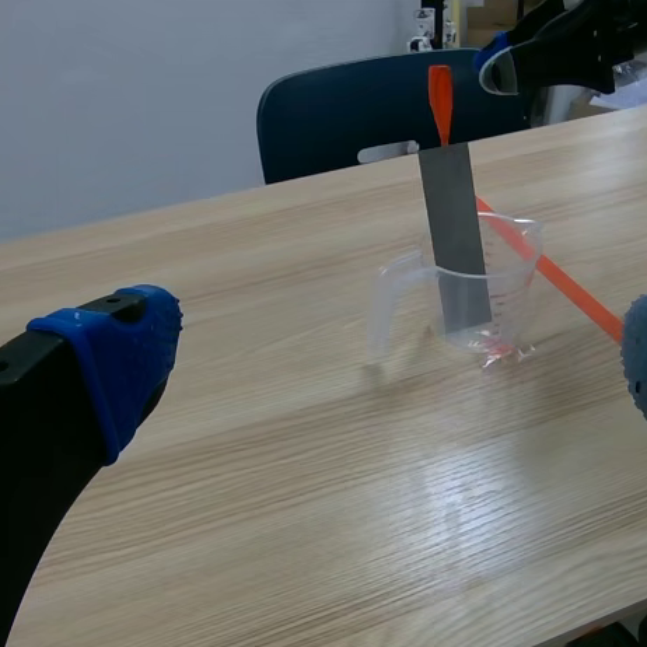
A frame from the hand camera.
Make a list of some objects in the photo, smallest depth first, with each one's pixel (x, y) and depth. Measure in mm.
1. clear plastic measuring cup: [488, 312]; 402 mm
2. orange plastic stick: [440, 77]; 412 mm
3. orange plastic stick: [551, 270]; 524 mm
4. dark blue chair: [315, 121]; 852 mm

